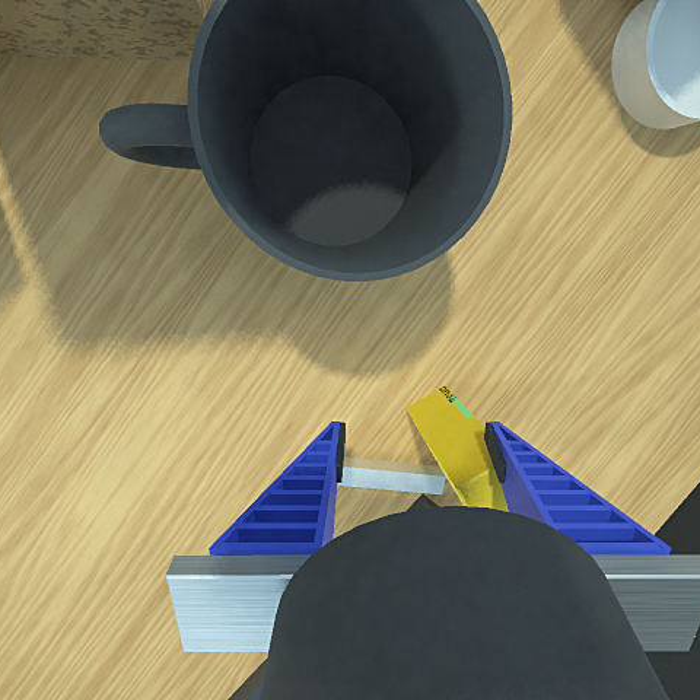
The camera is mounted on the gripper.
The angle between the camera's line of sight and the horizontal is 76°.
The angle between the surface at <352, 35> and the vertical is 3°.
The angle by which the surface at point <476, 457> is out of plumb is 0°.
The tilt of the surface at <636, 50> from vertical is 0°.
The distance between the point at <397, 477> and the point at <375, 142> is 14.8 cm.
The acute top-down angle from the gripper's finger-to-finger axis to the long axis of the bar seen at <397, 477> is 10°.
